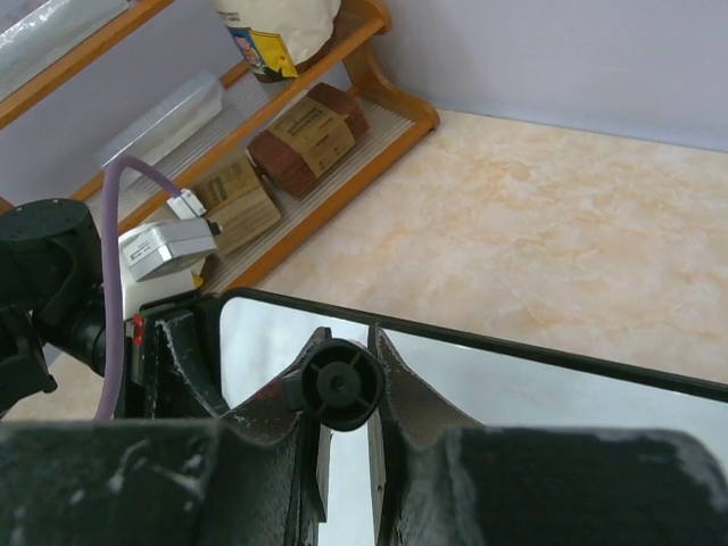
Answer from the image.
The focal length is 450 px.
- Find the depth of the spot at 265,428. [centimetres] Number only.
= 7.3
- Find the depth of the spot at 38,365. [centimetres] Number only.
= 30.1
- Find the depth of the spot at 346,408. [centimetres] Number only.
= 8.6
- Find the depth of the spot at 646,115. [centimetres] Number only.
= 49.0
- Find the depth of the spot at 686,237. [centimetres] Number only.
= 41.8
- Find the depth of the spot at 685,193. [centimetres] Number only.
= 44.2
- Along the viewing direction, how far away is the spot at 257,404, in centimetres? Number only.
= 8.6
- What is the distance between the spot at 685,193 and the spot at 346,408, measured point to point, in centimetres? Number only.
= 49.5
